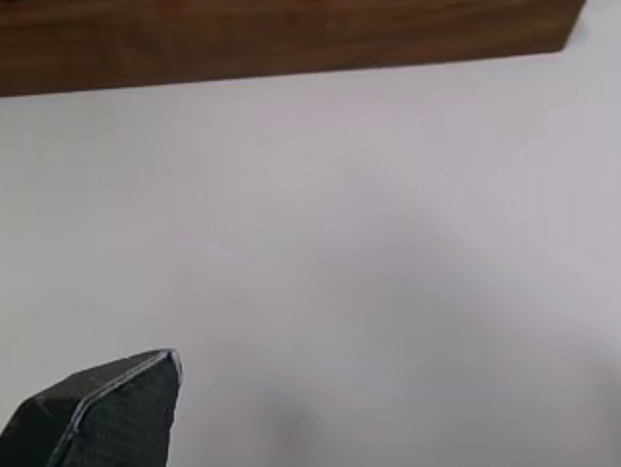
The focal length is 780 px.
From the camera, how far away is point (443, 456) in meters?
0.14

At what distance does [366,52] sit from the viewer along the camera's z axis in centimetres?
23.0

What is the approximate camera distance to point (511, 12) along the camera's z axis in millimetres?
238

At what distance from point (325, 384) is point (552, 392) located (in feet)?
0.15

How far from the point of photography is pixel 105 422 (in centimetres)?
7.7

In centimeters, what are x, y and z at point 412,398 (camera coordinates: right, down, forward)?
(2.0, 3.2, 14.7)

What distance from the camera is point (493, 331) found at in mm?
158

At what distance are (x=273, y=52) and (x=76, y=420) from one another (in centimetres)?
16.0

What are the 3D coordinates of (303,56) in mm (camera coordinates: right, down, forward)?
(-1, -48, 222)

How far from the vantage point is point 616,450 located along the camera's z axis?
138 millimetres

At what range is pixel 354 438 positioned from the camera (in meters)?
0.14

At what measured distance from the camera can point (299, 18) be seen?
0.703 ft

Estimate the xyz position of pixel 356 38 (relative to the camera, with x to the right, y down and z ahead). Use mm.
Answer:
(14, -54, 226)

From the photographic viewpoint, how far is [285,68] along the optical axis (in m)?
0.22

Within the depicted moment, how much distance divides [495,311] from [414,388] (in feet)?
0.09
